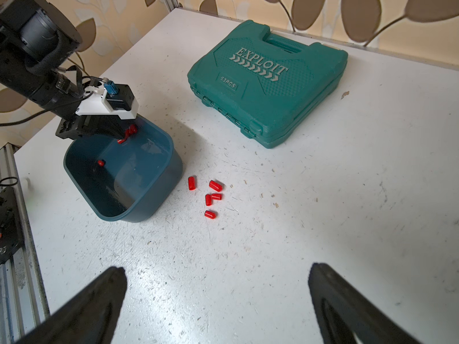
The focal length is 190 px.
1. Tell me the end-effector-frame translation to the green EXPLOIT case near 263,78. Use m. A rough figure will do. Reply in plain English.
The hand-frame displacement from the fingertips to the green EXPLOIT case near 263,78 is 0.08 m to the right, 0.07 m up and 0.30 m forward.
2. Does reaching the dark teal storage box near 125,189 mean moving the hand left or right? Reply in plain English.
In the photo, the dark teal storage box near 125,189 is found to the left of the gripper.
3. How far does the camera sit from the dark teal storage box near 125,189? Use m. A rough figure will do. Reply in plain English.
The dark teal storage box near 125,189 sits 0.39 m from the camera.
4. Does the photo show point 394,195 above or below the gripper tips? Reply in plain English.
In the photo, point 394,195 is above the gripper tips.
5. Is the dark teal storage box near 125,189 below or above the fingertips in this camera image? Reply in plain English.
In the camera image, the dark teal storage box near 125,189 is above the fingertips.
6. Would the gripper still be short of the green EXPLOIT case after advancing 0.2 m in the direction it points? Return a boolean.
true
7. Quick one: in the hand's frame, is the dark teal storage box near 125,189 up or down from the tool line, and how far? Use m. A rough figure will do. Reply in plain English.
The up/down move of the end effector in its own frame that lines it up with the dark teal storage box near 125,189 is 0.12 m down.
